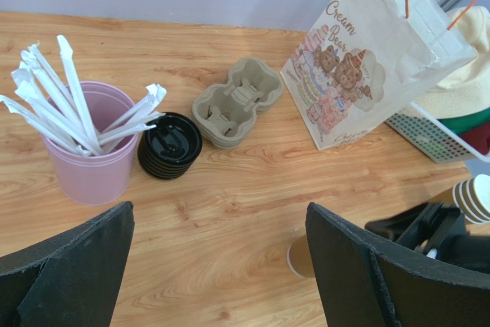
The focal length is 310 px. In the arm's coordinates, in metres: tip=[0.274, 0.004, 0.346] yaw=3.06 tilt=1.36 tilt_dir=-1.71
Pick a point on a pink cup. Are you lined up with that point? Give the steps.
Pink cup: at (93, 177)
Where the gripper would land if lowered vertically: (149, 290)
Gap right in the picture ≈ -0.091 m
Gap up in the picture ≈ 0.113 m
Picture right, in the arm's axes = (cos(yaw), sin(yaw)) = (cos(3.06), sin(3.06)) = (-0.997, 0.082)
Picture up, in the arm's axes = (-sin(yaw), cos(yaw)) = (-0.082, -0.997)
Move = gap right × picture right + gap up × picture up = -0.091 × (-0.997, 0.082) + 0.113 × (-0.082, -0.997) = (0.081, -0.120) m
Target = tip + move = (0.274, 0.004) + (0.081, -0.120) = (0.355, -0.116) m
Distance to move = √(0.081² + (-0.120)²) = 0.145 m
Lined up (within 0.02 m)? 0.145 ≥ 0.02, so no
